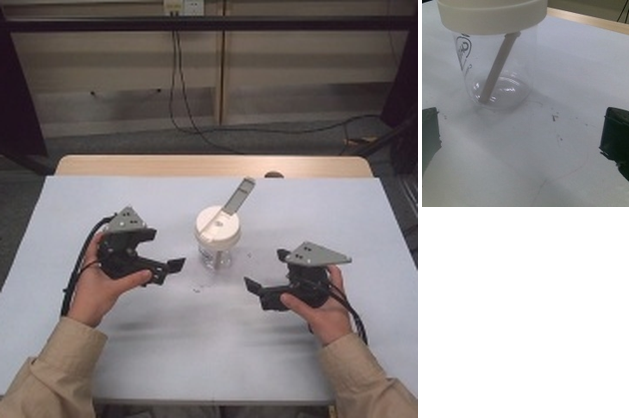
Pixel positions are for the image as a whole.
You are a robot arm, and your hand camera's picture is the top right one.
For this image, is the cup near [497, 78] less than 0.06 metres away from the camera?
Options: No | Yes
No
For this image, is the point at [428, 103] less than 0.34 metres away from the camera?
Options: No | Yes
Yes
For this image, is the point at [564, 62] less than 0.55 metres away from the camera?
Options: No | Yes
Yes
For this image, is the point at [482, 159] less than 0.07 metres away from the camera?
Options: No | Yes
No
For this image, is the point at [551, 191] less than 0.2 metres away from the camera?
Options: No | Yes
Yes
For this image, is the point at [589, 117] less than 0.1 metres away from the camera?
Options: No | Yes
No
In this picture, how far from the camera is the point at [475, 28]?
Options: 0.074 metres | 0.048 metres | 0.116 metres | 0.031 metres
0.116 metres
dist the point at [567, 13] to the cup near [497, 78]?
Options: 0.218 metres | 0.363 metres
0.363 metres
